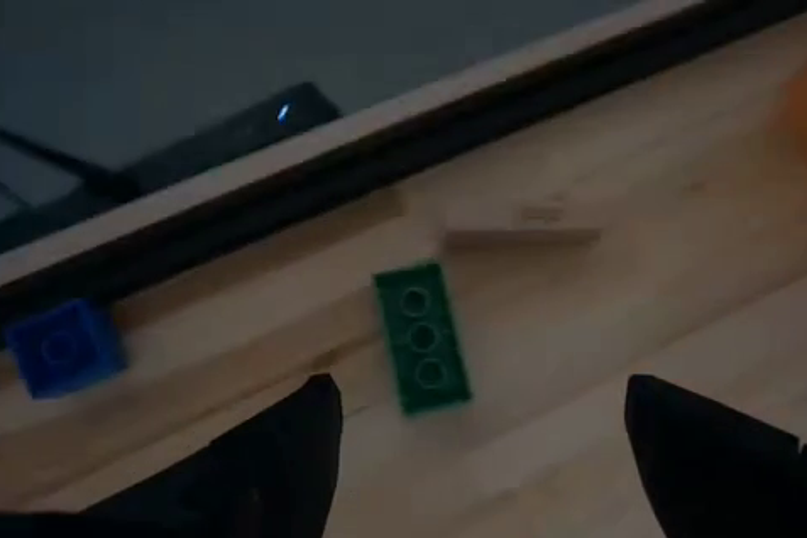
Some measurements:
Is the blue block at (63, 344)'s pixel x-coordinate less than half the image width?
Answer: Yes
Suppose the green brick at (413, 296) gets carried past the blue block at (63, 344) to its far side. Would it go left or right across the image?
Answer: Left
